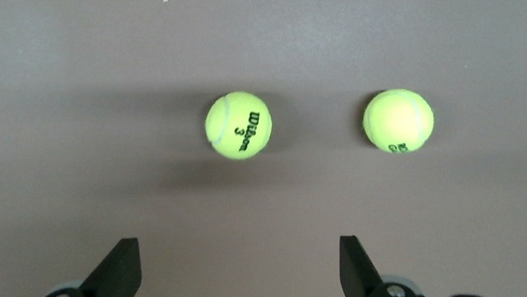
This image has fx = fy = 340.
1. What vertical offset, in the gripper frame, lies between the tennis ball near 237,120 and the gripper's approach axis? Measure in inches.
1.5 up
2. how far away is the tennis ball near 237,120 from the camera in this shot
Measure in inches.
13.1
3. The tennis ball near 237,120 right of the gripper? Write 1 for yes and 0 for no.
0
